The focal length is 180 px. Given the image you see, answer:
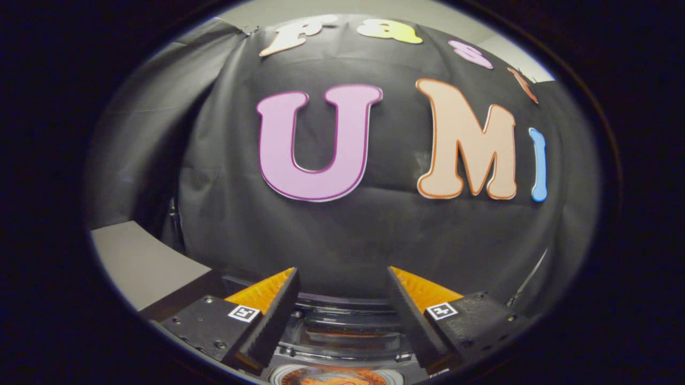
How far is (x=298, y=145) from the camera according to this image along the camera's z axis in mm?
319

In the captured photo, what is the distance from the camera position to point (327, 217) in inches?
12.93

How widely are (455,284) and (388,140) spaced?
1.360 ft

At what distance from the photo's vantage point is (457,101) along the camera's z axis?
10.36 inches

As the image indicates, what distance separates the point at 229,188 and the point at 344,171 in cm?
27.7

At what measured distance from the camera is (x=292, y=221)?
34.1cm

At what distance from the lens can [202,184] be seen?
0.356m

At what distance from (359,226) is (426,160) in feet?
0.619

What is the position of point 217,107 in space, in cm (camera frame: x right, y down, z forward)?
(-35.7, -29.2, 31.4)

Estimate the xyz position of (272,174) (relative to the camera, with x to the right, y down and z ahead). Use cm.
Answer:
(-15.1, -5.8, 33.1)

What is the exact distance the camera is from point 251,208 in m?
0.351

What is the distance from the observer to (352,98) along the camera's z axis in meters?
0.286

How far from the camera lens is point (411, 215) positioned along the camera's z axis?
30.9 cm

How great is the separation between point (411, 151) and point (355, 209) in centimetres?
16.0
